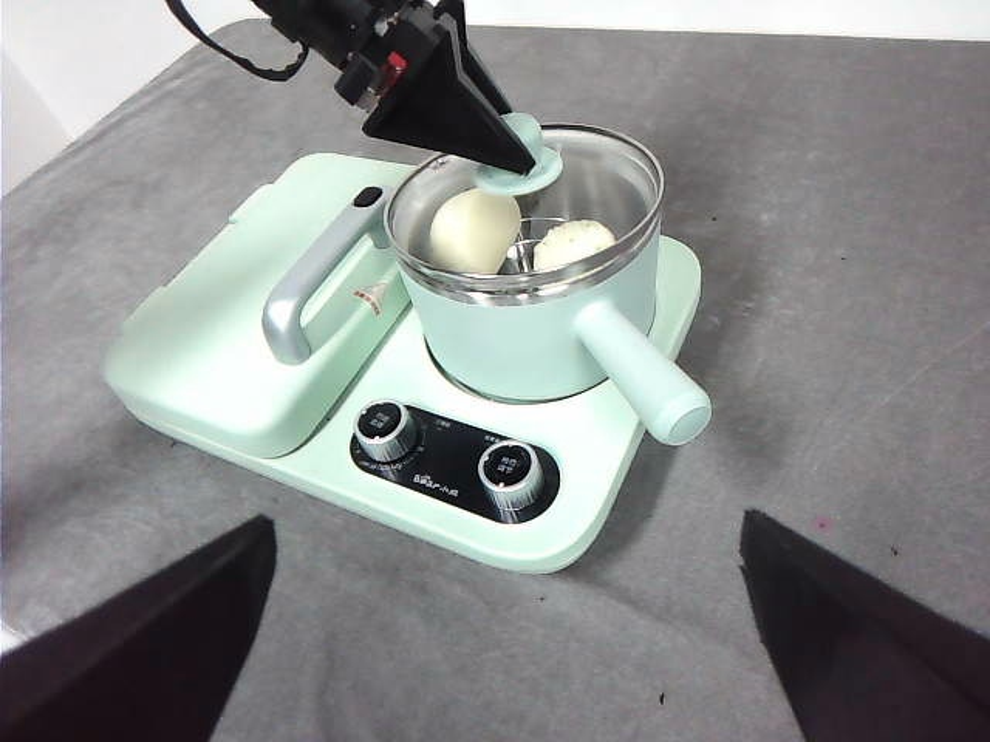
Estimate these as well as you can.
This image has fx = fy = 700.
Query: how far in front of the tool tip is the small steamer @ [526, 334], along the approach
Result: approximately 24.6 cm
Query: Is my end effector aligned on the small steamer @ [526, 334] inside 2 cm? Yes or no?
Result: no
